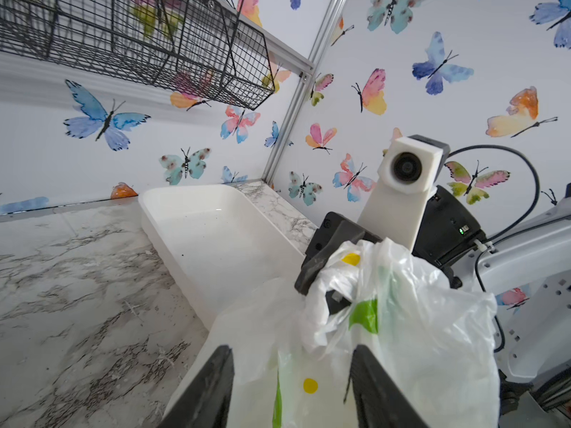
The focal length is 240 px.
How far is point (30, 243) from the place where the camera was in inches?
14.69

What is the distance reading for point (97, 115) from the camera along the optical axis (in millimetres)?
437

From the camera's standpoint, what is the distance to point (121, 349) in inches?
12.44

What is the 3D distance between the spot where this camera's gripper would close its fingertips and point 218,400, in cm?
3.1

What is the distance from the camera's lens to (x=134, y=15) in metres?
0.39

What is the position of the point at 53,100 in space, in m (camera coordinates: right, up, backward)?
(-0.360, 0.166, -0.382)

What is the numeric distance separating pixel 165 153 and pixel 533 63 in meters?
0.89

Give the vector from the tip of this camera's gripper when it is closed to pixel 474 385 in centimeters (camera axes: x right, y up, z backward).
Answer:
(8.6, -2.3, -1.5)

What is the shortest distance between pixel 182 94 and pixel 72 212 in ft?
1.01

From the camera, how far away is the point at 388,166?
6.31 inches

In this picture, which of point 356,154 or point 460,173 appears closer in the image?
point 460,173

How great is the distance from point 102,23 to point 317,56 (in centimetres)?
60.7

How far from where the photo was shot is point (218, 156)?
0.73 m

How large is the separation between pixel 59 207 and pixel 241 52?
479mm

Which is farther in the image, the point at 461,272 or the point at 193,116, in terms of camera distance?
the point at 193,116

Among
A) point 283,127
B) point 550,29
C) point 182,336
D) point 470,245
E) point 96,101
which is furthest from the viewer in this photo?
point 283,127

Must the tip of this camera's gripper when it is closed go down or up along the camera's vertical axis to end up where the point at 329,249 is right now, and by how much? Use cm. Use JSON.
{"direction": "up", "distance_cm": 3.0}

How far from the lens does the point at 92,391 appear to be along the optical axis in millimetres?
273

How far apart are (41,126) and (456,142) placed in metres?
0.91

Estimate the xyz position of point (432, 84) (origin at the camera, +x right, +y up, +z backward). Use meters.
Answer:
(0.409, 0.336, -0.667)

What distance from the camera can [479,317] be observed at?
116 millimetres

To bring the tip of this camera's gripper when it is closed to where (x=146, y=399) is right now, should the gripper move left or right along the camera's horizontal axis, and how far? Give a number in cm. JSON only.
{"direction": "left", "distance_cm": 16.9}

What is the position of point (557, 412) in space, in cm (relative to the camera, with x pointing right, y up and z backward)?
(70.3, -48.1, -59.8)

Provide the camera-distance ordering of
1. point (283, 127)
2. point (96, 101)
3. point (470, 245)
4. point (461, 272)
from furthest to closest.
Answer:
point (283, 127) → point (96, 101) → point (461, 272) → point (470, 245)

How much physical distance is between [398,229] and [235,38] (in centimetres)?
54.7

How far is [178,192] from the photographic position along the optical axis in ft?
1.73

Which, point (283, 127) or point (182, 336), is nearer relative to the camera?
point (182, 336)
